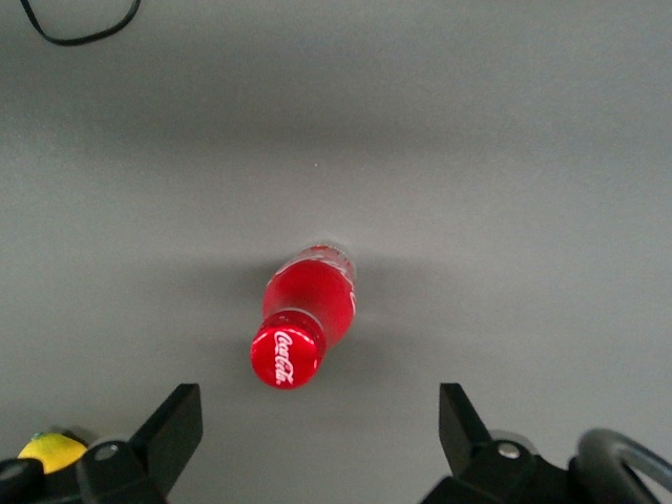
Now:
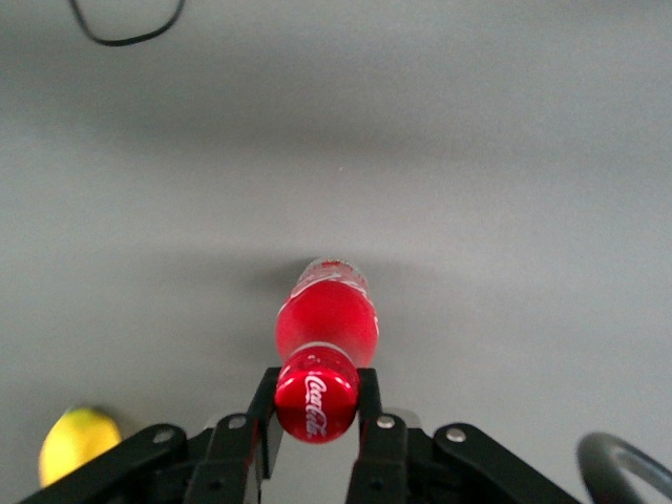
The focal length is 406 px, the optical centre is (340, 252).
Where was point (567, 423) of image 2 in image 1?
[573, 428]
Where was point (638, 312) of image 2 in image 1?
[644, 305]
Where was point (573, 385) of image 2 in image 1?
[578, 387]
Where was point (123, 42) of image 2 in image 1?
[79, 41]
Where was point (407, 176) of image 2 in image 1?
[387, 170]
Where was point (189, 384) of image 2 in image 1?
hidden
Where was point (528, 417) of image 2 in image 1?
[531, 423]
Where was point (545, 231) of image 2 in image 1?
[538, 222]
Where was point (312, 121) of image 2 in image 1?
[283, 115]
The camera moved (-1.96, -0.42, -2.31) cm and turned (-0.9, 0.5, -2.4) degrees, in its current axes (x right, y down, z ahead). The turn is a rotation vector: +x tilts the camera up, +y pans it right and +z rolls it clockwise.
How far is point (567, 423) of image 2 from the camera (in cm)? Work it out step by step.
Same point in image 1: (573, 428)
Lens distortion: small
Corrected for the turn = (573, 428) rotated by (0.9, -0.5, 2.4) degrees = (559, 429)
Parallax in x = 559 - 567 = -8 px, too small to triangulate
Depth: about 36.6 cm
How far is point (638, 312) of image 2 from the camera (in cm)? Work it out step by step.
Same point in image 1: (644, 305)
Lens distortion: small
Corrected for the turn = (644, 305) rotated by (0.9, -0.5, 2.4) degrees = (636, 311)
Parallax in x = 636 - 638 = -2 px, too small to triangulate
Depth: about 35.1 cm
